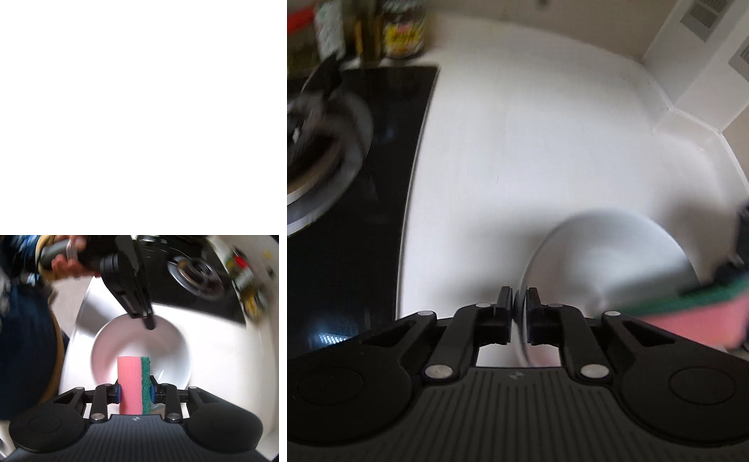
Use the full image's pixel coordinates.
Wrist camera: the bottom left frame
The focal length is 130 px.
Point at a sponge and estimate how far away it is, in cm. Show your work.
Location: (133, 383)
Opposite edges: (121, 386), (152, 384)
Apparent size = √((152 − 121)² + (386 − 384)²) = 31 px
True size ≈ 2.9 cm
Depth = focal length × true size ÷ apparent size = 130 × 2.9 ÷ 31 = 12.2 cm
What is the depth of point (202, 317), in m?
0.29
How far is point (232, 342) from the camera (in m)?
0.28
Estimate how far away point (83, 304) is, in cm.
27.5
